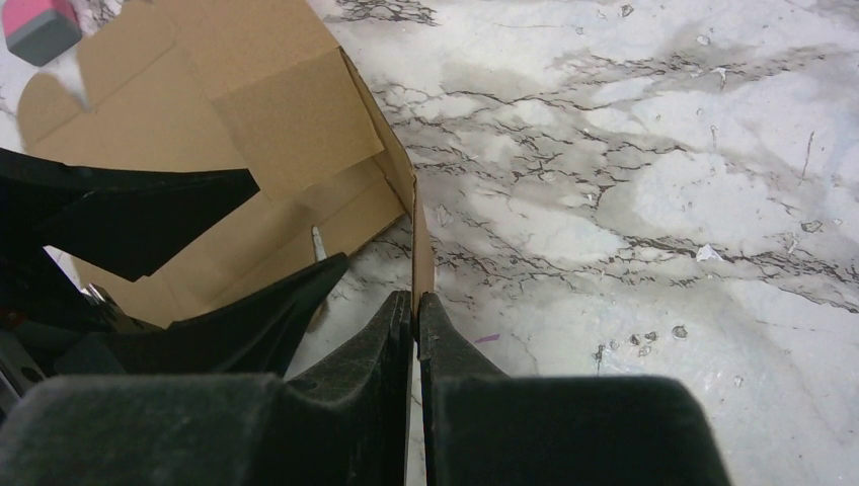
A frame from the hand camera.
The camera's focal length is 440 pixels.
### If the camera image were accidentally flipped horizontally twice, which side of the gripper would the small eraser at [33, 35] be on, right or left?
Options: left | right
left

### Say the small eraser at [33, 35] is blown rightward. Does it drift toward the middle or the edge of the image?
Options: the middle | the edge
the middle

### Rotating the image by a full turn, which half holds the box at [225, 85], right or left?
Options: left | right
left

